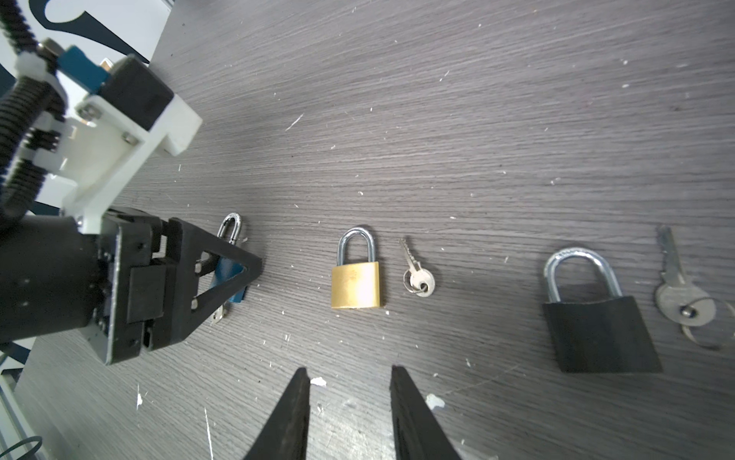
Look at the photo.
Prompt: To correct an aim that landed on the lock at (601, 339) when the key at (422, 281) was the target, which way in the image should it move, left or right?
Response: left

Prompt: Sharing only one half of the picture, left or right, which half would mostly show the lock?
Response: right

Prompt: Should I advise someone starting from the blue padlock at (223, 269) to search to the right in the image for the key at (422, 281)?
Response: yes

Prompt: If a person has spotted the brass padlock at (356, 278), is looking rightward in the picture the right advice for finding the blue padlock at (223, 269)?
Response: no

Prompt: Is the sign of range_to(the brass padlock at (356, 278)) minus range_to(the lock) positive or negative?
Response: positive

Prompt: Compared with the lock, does the blue padlock at (223, 269) have more room between it and the photo's top edge?
Response: no

